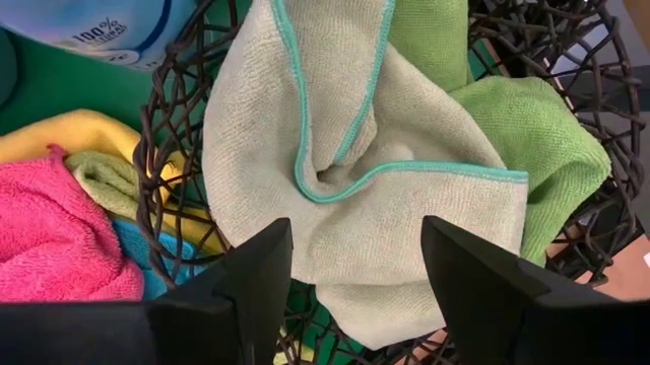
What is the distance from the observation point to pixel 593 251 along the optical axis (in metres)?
0.221

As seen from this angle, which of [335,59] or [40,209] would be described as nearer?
[335,59]

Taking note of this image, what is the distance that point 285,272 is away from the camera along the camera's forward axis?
93 mm

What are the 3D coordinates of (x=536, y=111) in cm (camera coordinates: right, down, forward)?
(13.2, -4.4, 20.4)

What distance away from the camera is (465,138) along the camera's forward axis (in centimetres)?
20.7

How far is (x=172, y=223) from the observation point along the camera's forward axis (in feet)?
0.821

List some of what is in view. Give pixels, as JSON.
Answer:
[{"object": "round black wire-mesh basket", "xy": [173, 152]}]

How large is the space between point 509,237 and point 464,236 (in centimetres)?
12.9

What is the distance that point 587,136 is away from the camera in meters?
0.200

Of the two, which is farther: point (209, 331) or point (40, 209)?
point (40, 209)

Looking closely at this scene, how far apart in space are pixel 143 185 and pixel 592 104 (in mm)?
282

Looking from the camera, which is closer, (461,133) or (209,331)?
(209,331)

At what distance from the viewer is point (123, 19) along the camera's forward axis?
4.71 inches

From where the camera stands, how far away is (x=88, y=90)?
255 mm

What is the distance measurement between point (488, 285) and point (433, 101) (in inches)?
6.23

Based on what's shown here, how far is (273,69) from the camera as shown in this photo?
155 millimetres

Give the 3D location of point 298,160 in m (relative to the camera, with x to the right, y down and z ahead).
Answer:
(-0.015, -0.012, 0.188)

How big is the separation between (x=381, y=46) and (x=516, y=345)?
16.4 cm
